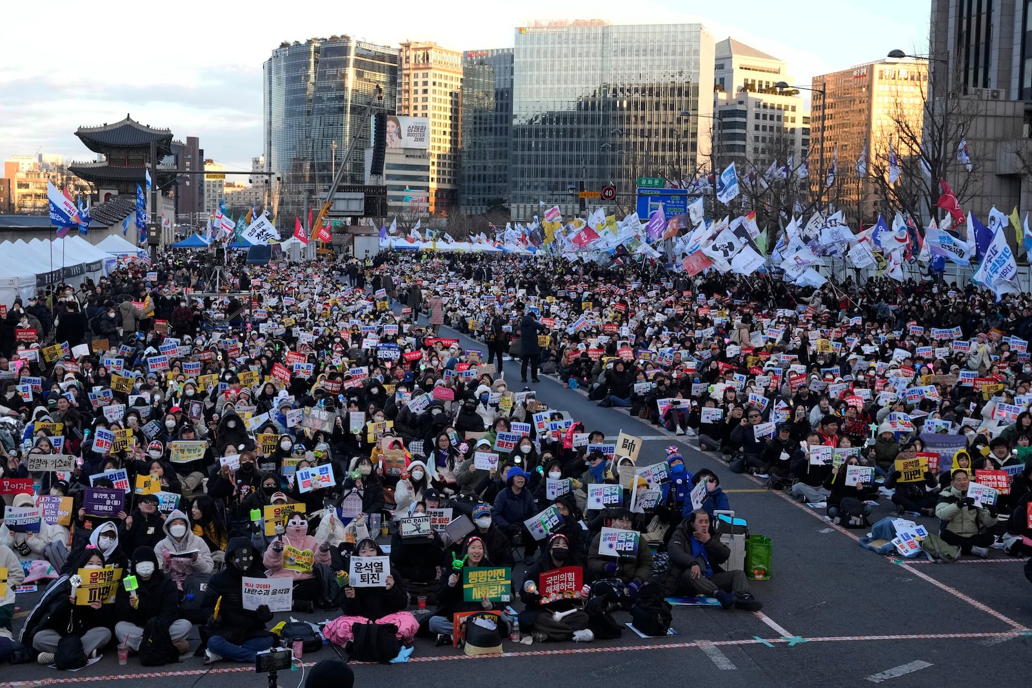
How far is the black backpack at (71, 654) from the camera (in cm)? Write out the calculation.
Endpoints: (71, 634), (71, 670)
Real size ≈ 29.5 cm
Apparent size = 670 - 634 = 36 px
Focal length ≈ 1140 px
Depth = focal length * real size / apparent size = 1140 * 29.5 / 36 = 934.2 cm
